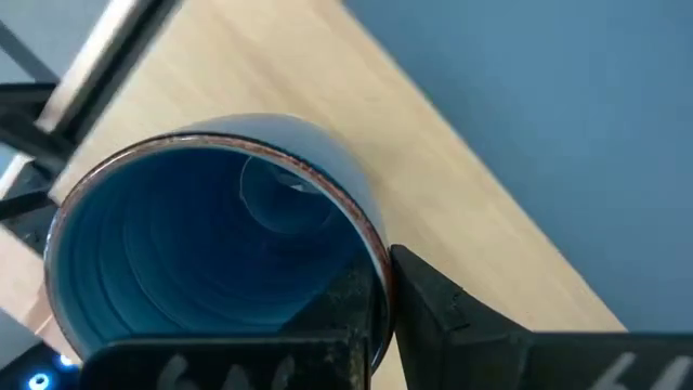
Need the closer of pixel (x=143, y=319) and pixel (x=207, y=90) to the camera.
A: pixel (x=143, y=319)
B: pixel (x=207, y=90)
A
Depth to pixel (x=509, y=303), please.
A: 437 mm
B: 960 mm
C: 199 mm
C
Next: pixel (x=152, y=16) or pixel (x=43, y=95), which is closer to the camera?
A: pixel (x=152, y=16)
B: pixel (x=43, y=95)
A
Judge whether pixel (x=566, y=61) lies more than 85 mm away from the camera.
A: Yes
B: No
A
